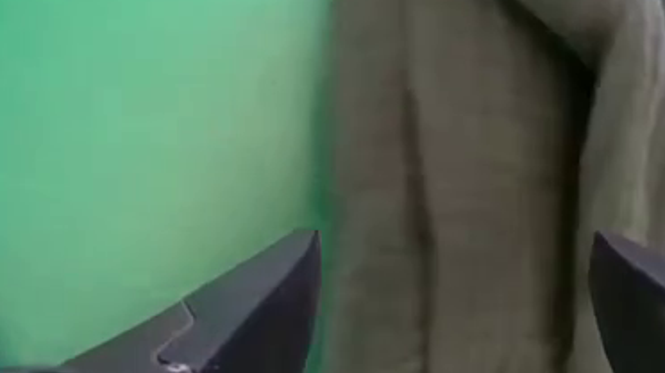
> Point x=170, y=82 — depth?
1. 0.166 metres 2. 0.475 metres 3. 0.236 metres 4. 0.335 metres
1
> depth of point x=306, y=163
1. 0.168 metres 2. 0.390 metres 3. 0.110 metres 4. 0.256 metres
1
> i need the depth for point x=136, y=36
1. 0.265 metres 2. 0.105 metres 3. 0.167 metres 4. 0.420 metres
3
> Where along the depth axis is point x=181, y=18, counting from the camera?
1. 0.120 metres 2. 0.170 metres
2
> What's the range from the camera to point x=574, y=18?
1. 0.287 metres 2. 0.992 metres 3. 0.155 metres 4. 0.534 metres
3
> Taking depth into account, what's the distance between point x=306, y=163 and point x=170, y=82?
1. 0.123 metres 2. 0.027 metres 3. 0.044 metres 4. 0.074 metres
3
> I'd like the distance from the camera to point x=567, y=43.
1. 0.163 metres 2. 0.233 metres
1
